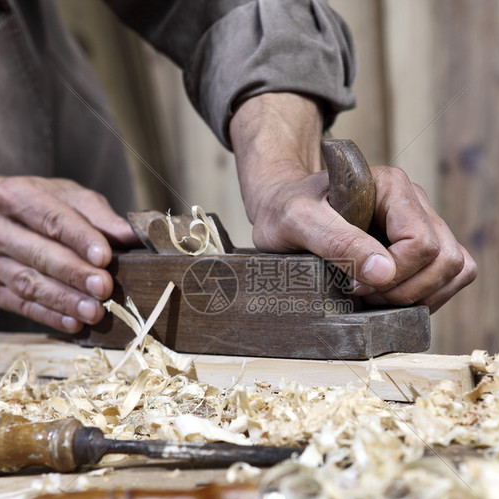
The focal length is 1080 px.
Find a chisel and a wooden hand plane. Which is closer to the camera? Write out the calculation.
Chisel: at (33, 443), depth: about 62.8 cm
Wooden hand plane: at (262, 290), depth: about 78.9 cm
Compare the depths: 62.8 < 78.9
Answer: chisel
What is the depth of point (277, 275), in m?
0.780
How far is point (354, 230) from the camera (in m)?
0.758
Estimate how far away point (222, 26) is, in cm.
99.4
